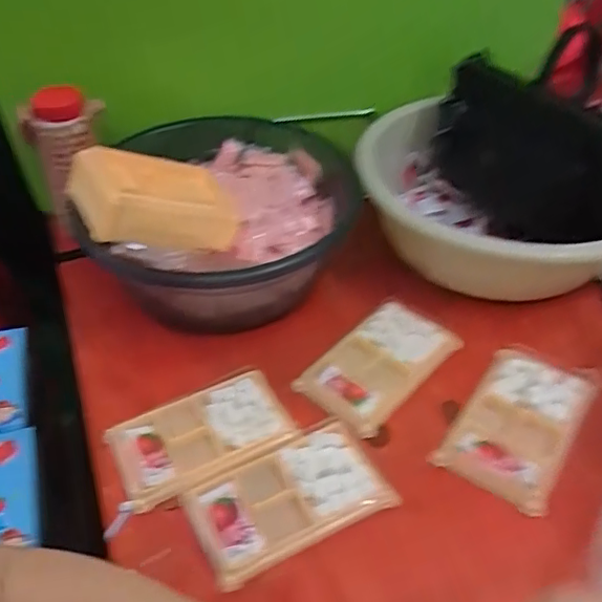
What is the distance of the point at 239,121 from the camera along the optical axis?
64.4 cm

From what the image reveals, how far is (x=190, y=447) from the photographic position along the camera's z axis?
0.45m

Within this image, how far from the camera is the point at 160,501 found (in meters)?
0.42

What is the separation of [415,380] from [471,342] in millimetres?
72

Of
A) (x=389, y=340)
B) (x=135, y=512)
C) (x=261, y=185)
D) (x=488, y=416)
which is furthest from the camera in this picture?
(x=261, y=185)

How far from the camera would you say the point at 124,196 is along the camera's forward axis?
1.570ft

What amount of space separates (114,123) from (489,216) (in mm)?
430

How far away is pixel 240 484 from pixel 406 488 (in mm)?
122

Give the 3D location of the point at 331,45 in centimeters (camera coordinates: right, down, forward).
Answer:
(3.3, -28.8, 68.7)

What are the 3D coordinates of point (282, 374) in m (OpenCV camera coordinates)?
(-0.016, 0.064, 0.500)

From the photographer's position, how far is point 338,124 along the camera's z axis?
2.272 feet

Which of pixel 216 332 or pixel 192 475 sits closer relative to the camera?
pixel 192 475

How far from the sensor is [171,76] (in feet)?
1.95

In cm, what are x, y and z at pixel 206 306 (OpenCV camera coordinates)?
(-8.4, 0.6, 50.9)

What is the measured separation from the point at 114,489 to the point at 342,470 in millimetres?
169

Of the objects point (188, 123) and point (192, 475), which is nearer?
point (192, 475)

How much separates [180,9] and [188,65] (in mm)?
116

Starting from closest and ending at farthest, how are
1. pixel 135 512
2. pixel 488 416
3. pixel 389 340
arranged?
pixel 135 512 < pixel 488 416 < pixel 389 340

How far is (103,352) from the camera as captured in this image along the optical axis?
0.53m

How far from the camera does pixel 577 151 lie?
54.0cm

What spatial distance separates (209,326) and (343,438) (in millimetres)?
169

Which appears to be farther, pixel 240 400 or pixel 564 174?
pixel 564 174

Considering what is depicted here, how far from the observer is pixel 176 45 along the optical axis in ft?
1.75
